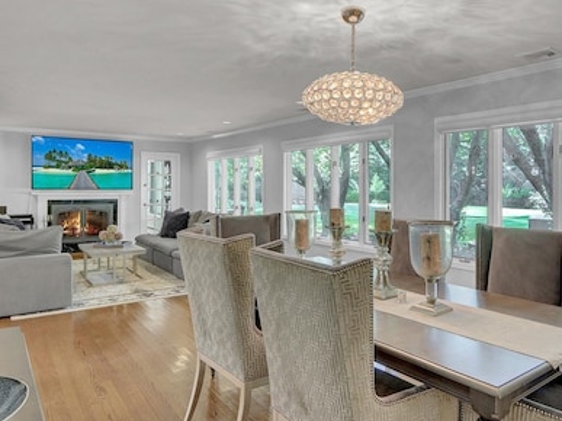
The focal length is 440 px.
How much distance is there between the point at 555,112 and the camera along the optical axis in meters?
3.33

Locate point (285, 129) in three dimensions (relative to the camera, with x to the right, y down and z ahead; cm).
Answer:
(10, -126, 677)

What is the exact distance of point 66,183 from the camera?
886 cm

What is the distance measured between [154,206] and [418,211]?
264 inches

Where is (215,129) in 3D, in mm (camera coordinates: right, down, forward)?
(-1136, -1476, 8040)

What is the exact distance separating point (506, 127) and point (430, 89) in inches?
36.6

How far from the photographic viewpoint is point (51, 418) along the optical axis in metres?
2.78

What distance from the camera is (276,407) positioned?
6.11 ft

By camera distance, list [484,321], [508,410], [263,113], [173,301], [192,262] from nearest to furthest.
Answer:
1. [508,410]
2. [484,321]
3. [192,262]
4. [173,301]
5. [263,113]

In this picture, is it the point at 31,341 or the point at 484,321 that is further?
the point at 31,341

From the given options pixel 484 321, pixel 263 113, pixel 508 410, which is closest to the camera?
pixel 508 410

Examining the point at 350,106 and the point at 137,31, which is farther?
the point at 137,31

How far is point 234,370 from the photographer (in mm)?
2256

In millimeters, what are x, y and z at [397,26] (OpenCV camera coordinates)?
(760, -1198, 2700)

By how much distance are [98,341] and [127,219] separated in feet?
18.8

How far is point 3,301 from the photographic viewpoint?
4.73 meters

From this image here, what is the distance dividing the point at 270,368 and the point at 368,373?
51 cm

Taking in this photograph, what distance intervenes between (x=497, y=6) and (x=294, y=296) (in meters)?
2.03

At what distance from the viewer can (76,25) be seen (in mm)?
2950

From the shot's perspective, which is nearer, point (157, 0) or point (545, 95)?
point (157, 0)

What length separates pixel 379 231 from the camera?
225 cm

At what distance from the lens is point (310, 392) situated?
1.61 m

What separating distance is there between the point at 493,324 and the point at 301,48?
233cm
